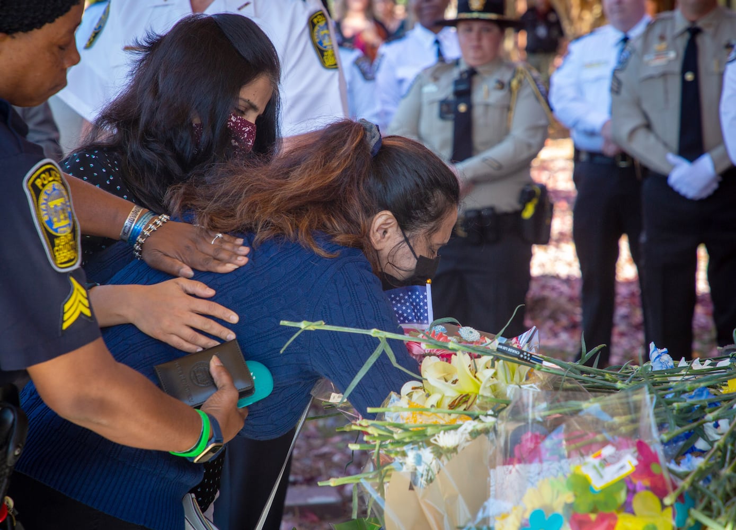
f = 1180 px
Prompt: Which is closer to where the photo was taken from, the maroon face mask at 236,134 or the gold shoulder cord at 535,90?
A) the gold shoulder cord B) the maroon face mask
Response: B) the maroon face mask

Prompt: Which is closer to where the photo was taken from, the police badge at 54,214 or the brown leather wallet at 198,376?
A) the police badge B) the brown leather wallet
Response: A) the police badge

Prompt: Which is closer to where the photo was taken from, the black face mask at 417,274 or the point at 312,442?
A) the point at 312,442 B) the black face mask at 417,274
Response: B) the black face mask at 417,274

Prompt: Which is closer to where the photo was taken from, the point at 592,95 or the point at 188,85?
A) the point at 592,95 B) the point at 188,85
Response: B) the point at 188,85

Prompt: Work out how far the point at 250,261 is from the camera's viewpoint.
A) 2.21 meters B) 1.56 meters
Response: B) 1.56 meters

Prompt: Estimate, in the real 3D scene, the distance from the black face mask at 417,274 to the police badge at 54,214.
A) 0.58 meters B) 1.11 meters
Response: A) 0.58 meters

